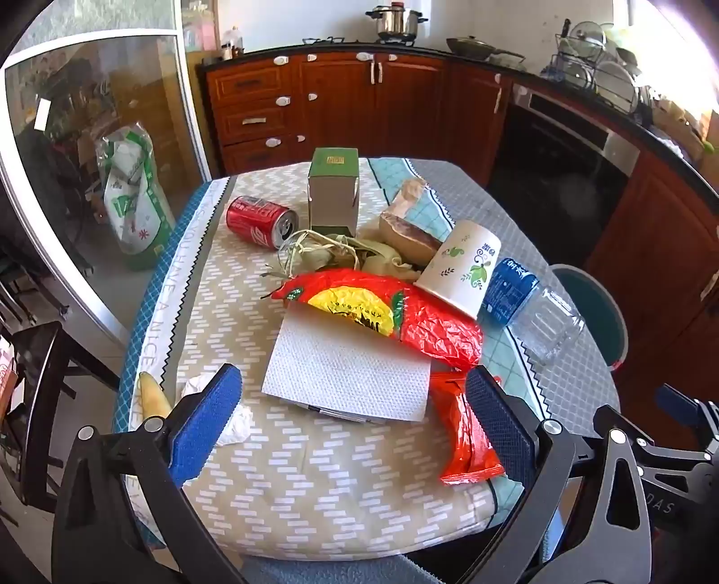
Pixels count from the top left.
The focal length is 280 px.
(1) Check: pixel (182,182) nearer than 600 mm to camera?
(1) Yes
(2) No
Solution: 2
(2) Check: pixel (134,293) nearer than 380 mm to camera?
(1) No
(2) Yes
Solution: 1
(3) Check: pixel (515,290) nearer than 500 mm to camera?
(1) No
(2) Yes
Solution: 2
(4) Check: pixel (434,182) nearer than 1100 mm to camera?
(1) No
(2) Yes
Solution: 2
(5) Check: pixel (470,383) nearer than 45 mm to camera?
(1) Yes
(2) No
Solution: 2
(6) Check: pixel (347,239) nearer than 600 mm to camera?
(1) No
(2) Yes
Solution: 2
